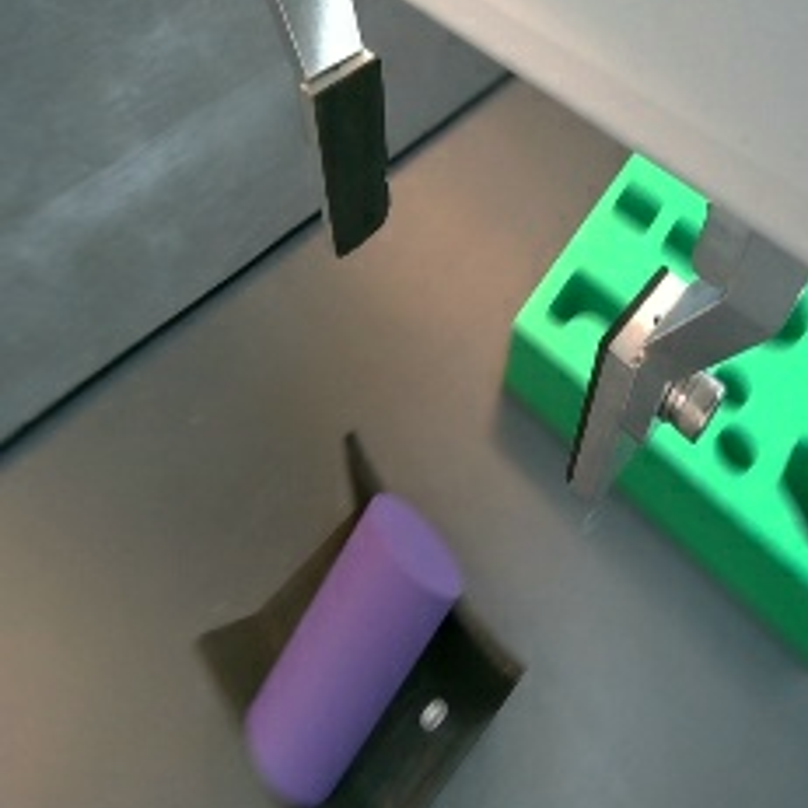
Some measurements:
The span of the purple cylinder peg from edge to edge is 5cm.
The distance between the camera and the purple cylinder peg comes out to 22cm.
